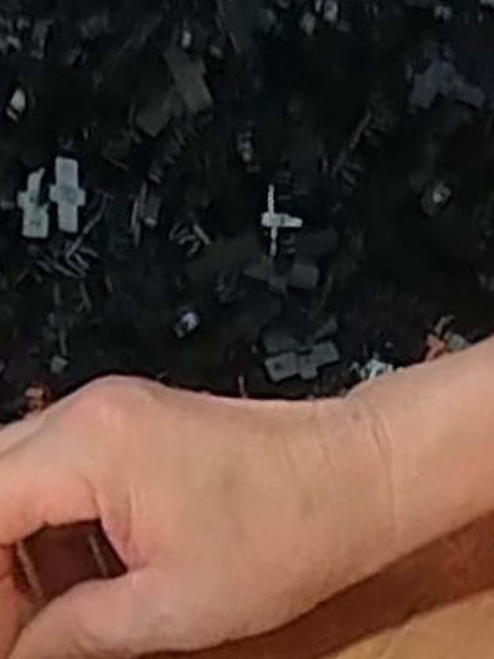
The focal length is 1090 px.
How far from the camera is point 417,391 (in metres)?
0.306

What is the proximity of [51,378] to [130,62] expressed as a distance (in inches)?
4.55

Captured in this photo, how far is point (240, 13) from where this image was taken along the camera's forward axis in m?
0.360

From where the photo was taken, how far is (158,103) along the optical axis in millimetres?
362

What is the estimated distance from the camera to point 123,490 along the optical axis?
0.283m

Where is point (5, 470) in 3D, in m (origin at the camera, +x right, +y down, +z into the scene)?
(-0.064, 0.037, 0.290)

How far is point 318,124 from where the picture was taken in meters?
0.370

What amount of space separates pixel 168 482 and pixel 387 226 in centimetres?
14.7

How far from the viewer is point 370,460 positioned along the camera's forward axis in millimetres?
293

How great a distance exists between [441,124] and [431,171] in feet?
0.060

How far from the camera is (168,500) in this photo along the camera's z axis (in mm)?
282

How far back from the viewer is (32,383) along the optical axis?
1.281ft

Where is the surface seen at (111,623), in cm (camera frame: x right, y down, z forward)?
(-3.6, 7.8, 29.6)

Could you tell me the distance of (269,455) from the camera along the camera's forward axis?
29.0 centimetres

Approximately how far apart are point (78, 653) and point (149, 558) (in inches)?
1.44

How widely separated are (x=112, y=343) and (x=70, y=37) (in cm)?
10.8

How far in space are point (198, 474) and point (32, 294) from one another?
14.0cm

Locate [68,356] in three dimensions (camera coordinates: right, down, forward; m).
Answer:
(-0.064, 0.009, 0.390)
